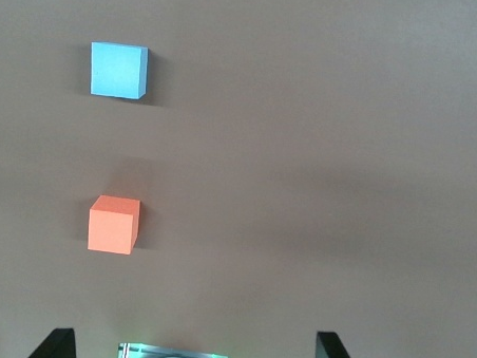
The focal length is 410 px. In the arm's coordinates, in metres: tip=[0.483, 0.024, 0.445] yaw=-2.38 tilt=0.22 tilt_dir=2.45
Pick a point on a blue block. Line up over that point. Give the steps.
Blue block: at (119, 63)
Where the gripper would land: (206, 132)
Gap right in the image ≈ -0.103 m
Gap up in the image ≈ 0.098 m
Image right, in the arm's axes = (cos(yaw), sin(yaw)) = (cos(-2.38), sin(-2.38)) = (-0.724, -0.690)
Image up, in the arm's axes = (-sin(yaw), cos(yaw)) = (0.690, -0.724)
Move = gap right × image right + gap up × image up = -0.103 × (-0.724, -0.690) + 0.098 × (0.690, -0.724) = (0.142, 0.000) m
New position = tip + move = (0.483, 0.024) + (0.142, 0.000) = (0.625, 0.024) m
Length of the move = √(0.142² + 0.000²) = 0.142 m
Lined up already (within 0.02 m)? 0.142 ≥ 0.02, so no
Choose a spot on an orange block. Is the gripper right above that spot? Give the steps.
Orange block: at (114, 215)
Where the gripper would land: (206, 132)
Gap right in the image ≈ -0.131 m
Gap up in the image ≈ -0.104 m
Image right, in the arm's axes = (cos(yaw), sin(yaw)) = (cos(-2.38), sin(-2.38)) = (-0.724, -0.690)
Image up, in the arm's axes = (-sin(yaw), cos(yaw)) = (0.690, -0.724)
Move = gap right × image right + gap up × image up = -0.131 × (-0.724, -0.690) + (-0.104) × (0.690, -0.724) = (0.023, 0.166) m
New position = tip + move = (0.483, 0.024) + (0.023, 0.166) = (0.506, 0.190) m
Length of the move = √(0.023² + 0.166²) = 0.168 m
Lined up (within 0.02 m)? 0.168 ≥ 0.02, so no
